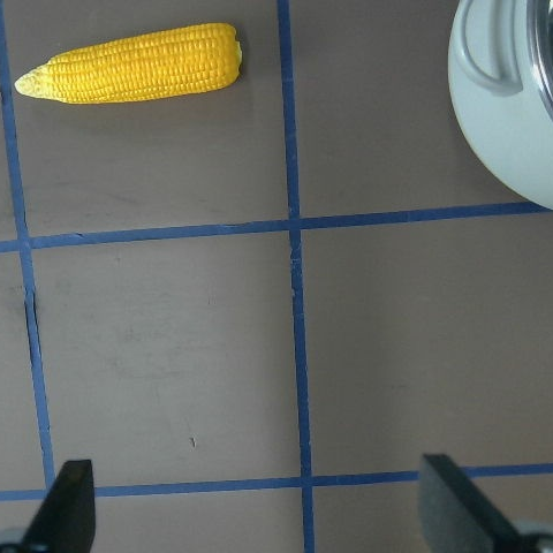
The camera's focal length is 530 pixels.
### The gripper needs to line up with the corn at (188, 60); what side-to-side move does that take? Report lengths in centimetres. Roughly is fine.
3 centimetres to the left to line up with the corn at (188, 60).

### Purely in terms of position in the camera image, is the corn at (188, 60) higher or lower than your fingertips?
In the camera image, the corn at (188, 60) appears higher than the fingertips.

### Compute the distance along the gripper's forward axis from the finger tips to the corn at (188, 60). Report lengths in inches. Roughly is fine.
Estimated 10 inches.

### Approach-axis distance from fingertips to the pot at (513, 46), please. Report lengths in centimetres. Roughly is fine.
Roughly 19 centimetres ahead of the tips.

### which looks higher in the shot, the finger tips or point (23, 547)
In the shot, the finger tips appear higher than point (23, 547).

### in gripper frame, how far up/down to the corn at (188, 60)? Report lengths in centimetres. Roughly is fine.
The gripper's vertical error to the corn at (188, 60), expressed in its own frame, is 20 centimetres up.

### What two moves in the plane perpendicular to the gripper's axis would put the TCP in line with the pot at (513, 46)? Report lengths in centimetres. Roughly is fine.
The in-plane displacement from the gripper axis to the pot at (513, 46) amounts to 17 centimetres to the right and 18 centimetres up.

